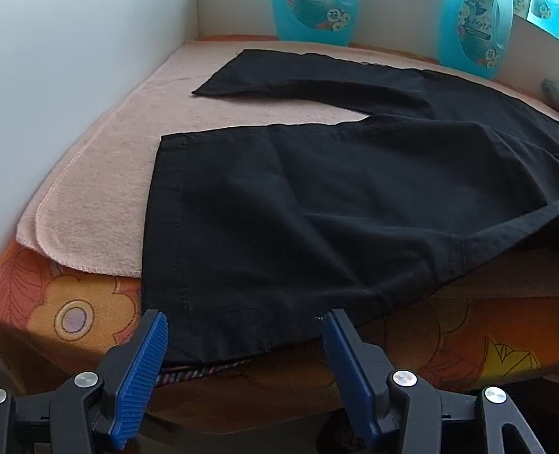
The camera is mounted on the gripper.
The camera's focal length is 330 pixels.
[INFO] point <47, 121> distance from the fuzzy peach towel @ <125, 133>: 7.7 cm
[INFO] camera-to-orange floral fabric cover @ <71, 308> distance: 15.0 cm
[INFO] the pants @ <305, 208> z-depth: 20.6 cm
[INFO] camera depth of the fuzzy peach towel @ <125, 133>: 27.2 cm
